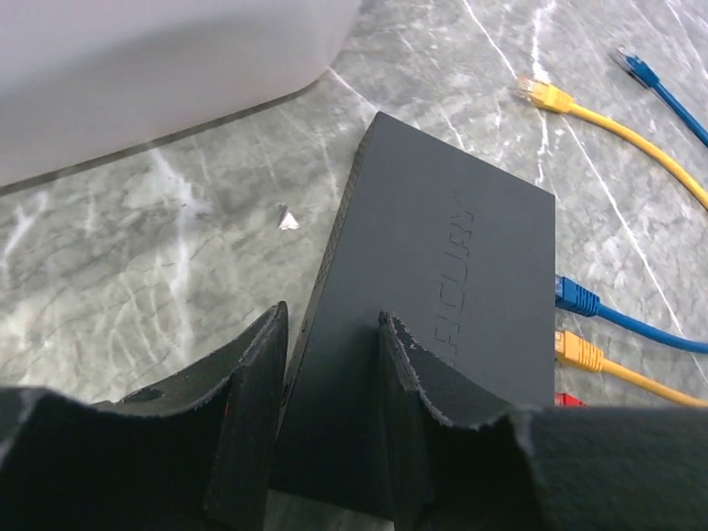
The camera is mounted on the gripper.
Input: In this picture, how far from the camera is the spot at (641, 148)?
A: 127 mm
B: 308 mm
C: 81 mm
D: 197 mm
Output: B
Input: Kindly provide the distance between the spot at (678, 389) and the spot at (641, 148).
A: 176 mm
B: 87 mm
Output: A
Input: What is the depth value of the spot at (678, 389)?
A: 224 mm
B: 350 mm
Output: A
